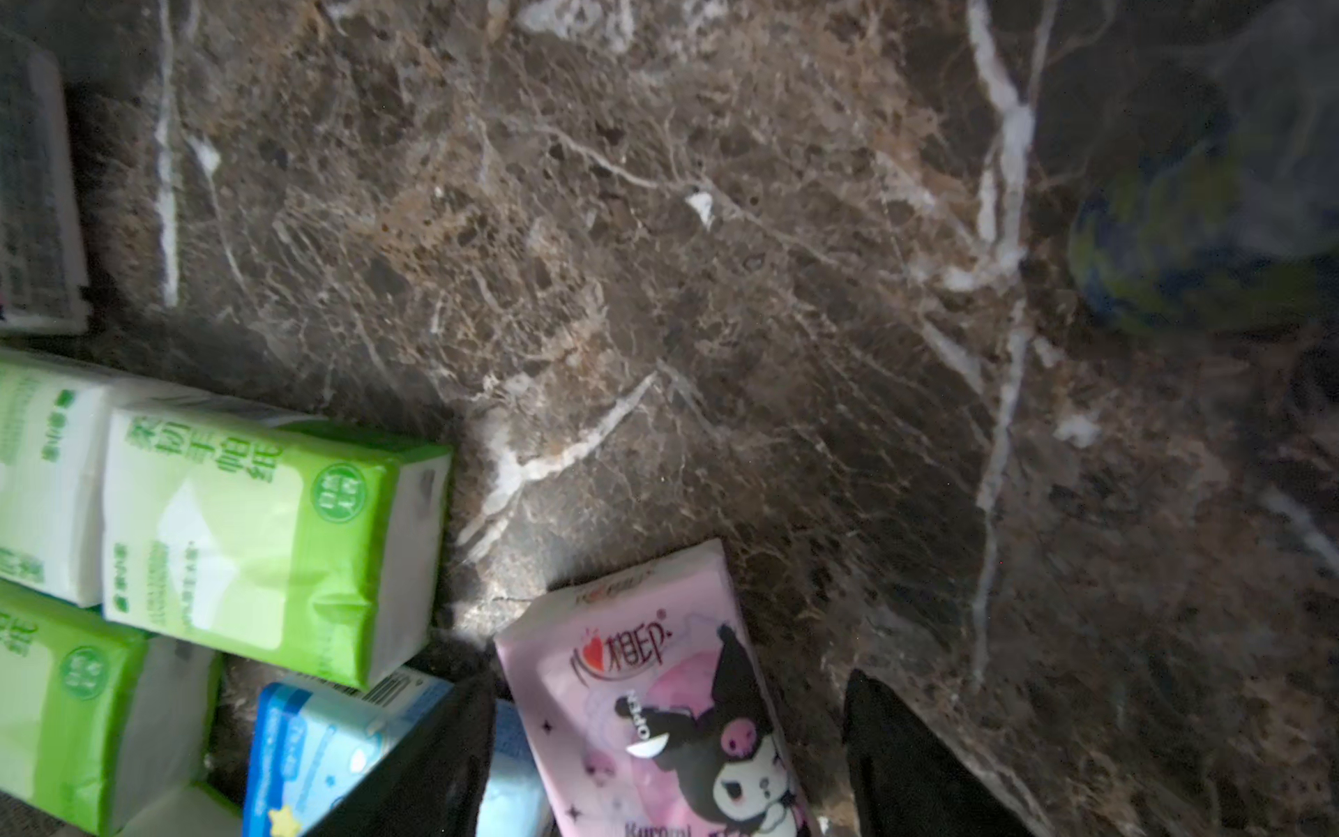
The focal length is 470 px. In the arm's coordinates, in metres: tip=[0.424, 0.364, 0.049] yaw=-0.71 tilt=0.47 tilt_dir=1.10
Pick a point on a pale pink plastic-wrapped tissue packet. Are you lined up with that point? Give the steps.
Pale pink plastic-wrapped tissue packet: pixel (634, 678)
Going straight down, the gripper lands at: (666, 693)
Offset right in the image: about -0.006 m
Offset up in the image: about 0.003 m
Image right, in the arm's axes = (cos(yaw), sin(yaw)) = (cos(-0.71), sin(-0.71)) = (0.758, -0.652)
Image up, in the arm's axes = (-sin(yaw), cos(yaw)) = (0.652, 0.758)
Move = offset right * image right + offset up * image up = -0.006 * (0.758, -0.652) + 0.003 * (0.652, 0.758) = (-0.003, 0.006) m
New position = tip + move = (0.424, 0.364) + (-0.003, 0.006) = (0.421, 0.370) m
Distance to move = sqrt((-0.003)^2 + 0.006^2) = 0.007 m
Lined up (within 0.02 m)? 0.007 < 0.02, so yes
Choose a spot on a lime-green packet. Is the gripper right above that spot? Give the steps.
Lime-green packet: pixel (272, 542)
Going straight down, the gripper lands at: (666, 693)
Offset right in the image: about -0.090 m
Offset up in the image: about 0.026 m
Image right, in the arm's axes = (cos(yaw), sin(yaw)) = (cos(-0.71), sin(-0.71)) = (0.758, -0.652)
Image up, in the arm's axes = (-sin(yaw), cos(yaw)) = (0.652, 0.758)
Move = offset right * image right + offset up * image up = -0.090 * (0.758, -0.652) + 0.026 * (0.652, 0.758) = (-0.051, 0.078) m
New position = tip + move = (0.424, 0.364) + (-0.051, 0.078) = (0.373, 0.442) m
Distance to move = sqrt((-0.051)^2 + 0.078^2) = 0.093 m
Lined up (within 0.02 m)? 0.093 >= 0.02, so no
